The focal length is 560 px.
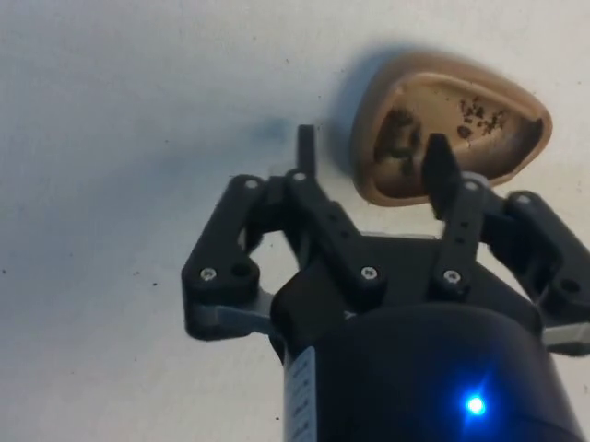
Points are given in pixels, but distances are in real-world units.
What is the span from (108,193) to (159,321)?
102mm

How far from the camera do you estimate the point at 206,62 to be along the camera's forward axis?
24.3 centimetres

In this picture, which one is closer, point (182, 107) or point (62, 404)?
point (182, 107)

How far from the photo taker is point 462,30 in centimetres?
24.7

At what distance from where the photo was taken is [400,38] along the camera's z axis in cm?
24.6

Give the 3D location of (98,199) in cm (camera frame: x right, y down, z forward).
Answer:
(-10.0, -1.6, 28.4)

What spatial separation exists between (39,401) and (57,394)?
16 mm

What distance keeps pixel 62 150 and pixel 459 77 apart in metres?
0.183

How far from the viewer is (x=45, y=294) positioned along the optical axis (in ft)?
1.061

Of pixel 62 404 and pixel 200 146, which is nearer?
pixel 200 146

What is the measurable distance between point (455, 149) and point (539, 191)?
71mm

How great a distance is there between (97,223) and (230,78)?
0.354 feet

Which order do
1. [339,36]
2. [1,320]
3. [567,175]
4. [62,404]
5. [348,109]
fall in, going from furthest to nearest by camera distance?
[62,404] → [1,320] → [567,175] → [348,109] → [339,36]

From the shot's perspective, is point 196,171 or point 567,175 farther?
point 567,175

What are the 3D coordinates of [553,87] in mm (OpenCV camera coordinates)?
(123, -69, 271)

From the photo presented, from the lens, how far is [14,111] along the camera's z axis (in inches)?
9.79

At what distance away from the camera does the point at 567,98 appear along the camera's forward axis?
0.906 feet

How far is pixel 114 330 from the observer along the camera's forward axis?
35.1 centimetres

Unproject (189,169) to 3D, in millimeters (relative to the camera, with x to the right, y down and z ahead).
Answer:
(-53, -30, 279)

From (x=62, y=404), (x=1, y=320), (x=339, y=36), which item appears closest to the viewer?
(x=339, y=36)

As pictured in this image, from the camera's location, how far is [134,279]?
0.324 m

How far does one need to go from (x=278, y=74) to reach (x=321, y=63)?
1.9 cm

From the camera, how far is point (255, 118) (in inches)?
10.39
